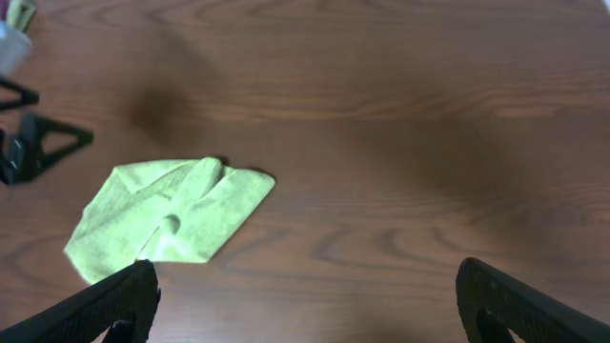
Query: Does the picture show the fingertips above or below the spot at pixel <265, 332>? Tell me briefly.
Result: In the picture, the fingertips are above the spot at pixel <265, 332>.
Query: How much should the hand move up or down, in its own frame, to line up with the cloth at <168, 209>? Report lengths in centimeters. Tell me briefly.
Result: The gripper should go 16.0 centimeters down.
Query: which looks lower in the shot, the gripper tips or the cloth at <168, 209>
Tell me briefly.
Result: The gripper tips are lower in the shot.
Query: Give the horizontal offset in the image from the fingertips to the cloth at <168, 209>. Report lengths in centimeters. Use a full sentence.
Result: The lateral offset of the cloth at <168, 209> from the gripper fingertips is 19.2 centimeters to the left.
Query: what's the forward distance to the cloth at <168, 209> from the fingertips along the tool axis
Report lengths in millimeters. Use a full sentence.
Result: The gripper's remaining advance to be level with the cloth at <168, 209> is 300 millimeters.
